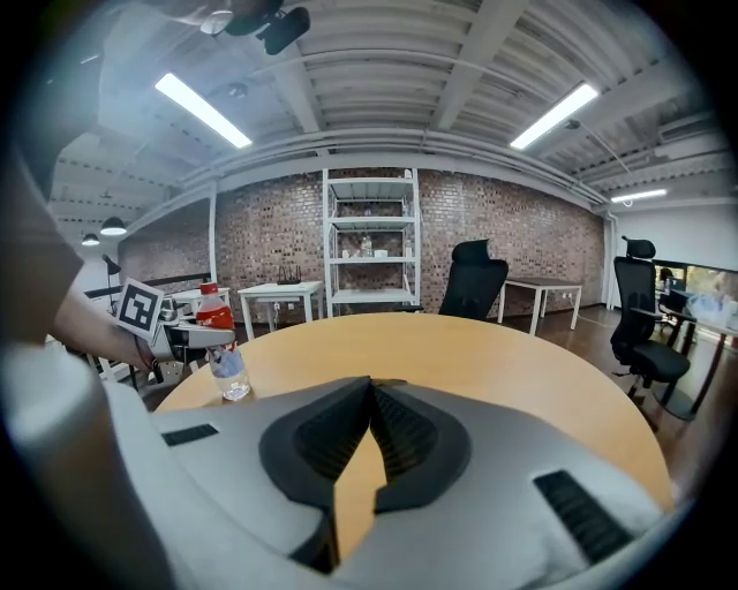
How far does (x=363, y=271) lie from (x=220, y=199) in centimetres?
291.4

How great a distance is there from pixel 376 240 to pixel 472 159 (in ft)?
6.64

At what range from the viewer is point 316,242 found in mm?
2436

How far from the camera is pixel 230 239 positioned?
8.168 ft

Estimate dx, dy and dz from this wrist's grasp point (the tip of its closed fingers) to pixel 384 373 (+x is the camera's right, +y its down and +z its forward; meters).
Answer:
(0.045, 0.130, 0.266)

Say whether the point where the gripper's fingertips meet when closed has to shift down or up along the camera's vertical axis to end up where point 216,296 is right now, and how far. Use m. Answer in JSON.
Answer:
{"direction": "up", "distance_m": 0.046}

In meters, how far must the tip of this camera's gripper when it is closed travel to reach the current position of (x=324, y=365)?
0.34

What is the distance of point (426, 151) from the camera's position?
82.34 inches

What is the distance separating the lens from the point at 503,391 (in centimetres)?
26.3

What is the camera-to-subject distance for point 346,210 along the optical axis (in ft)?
7.60

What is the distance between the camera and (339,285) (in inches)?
97.62

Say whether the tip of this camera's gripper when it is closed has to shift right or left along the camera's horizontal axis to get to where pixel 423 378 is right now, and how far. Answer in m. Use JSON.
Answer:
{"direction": "right", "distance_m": 0.127}

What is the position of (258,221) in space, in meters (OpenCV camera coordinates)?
(-1.737, -1.141, 2.425)

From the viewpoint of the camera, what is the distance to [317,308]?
8.125 ft

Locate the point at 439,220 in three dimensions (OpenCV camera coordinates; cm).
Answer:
(103.6, -104.0, 230.1)

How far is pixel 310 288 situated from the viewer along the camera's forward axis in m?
1.76

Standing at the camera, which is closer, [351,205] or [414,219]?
[414,219]

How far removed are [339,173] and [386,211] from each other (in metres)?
0.92

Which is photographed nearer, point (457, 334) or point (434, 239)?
point (457, 334)

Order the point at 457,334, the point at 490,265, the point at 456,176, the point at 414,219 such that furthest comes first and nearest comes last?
the point at 456,176
the point at 414,219
the point at 490,265
the point at 457,334

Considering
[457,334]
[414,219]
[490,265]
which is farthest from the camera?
[414,219]

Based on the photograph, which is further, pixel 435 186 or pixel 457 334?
pixel 435 186

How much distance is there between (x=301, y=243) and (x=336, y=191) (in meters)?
0.94

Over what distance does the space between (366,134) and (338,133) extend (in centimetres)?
34.5

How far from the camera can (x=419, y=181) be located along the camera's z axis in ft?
7.29

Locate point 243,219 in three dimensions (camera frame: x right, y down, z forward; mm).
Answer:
(-2050, -1222, 2425)

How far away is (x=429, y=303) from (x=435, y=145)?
2208mm
